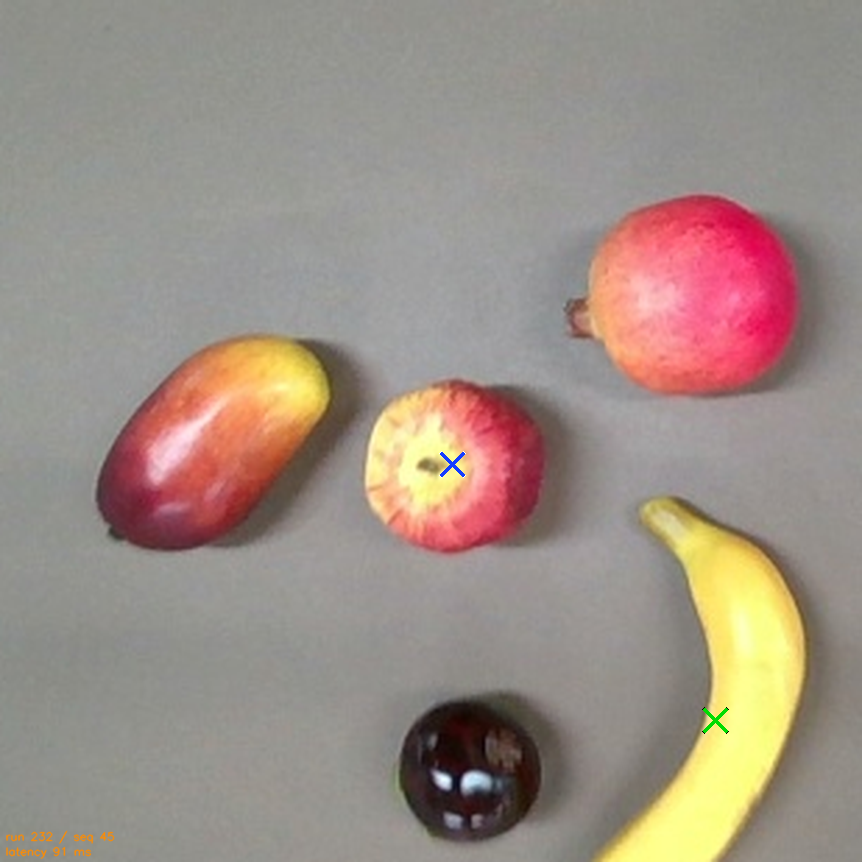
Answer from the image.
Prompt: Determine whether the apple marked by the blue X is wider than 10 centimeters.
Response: No

